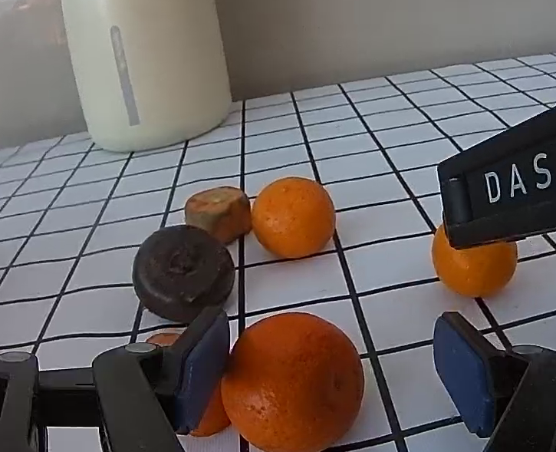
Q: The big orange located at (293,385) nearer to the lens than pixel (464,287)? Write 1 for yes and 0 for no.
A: 1
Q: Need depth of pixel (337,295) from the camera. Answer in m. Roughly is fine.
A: ~0.24 meters
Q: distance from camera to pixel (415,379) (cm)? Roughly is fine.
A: ~19 centimeters
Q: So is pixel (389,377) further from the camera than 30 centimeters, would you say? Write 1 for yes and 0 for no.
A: 0
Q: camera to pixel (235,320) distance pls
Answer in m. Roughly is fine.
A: ~0.24 meters
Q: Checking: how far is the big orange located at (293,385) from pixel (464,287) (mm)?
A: ~95 millimeters
